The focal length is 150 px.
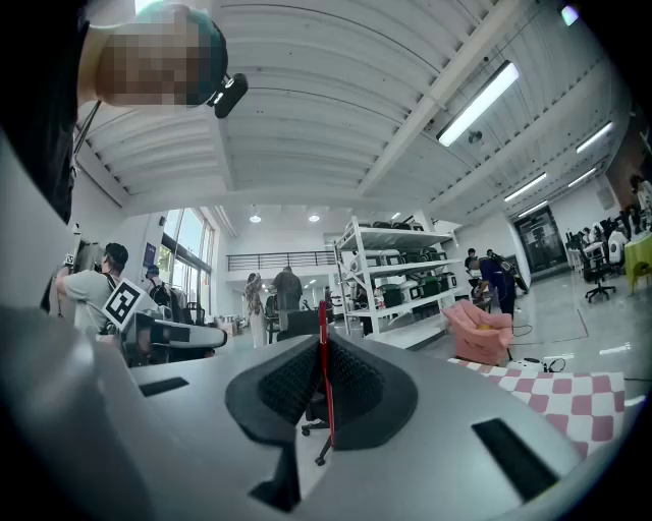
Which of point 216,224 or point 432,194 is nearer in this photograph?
point 432,194

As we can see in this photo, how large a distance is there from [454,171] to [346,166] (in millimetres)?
2044

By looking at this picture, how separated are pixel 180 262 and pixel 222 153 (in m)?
4.281

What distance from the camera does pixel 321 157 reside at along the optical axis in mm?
1791

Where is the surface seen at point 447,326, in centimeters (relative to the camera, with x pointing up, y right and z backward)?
(-85.5, 158.5, -156.7)

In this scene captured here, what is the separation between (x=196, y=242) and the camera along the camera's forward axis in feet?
15.415

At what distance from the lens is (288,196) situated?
209.6 centimetres

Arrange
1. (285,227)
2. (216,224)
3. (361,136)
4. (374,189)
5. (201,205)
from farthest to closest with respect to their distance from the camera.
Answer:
(285,227) → (216,224) → (374,189) → (201,205) → (361,136)

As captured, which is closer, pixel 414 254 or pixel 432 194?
pixel 414 254

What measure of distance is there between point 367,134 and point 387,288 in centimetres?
181.4

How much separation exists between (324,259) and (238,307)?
498.1 centimetres

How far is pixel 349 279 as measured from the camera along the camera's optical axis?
74.73 inches

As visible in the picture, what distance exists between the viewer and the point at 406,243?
217.3 centimetres

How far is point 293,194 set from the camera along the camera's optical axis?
2086 mm

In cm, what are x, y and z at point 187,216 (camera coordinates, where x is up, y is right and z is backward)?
(149.7, -468.3, -416.3)

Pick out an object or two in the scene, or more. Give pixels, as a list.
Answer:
- thin red stick [324, 358]

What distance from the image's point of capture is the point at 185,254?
12.155 feet

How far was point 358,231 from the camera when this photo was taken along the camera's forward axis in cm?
153.9
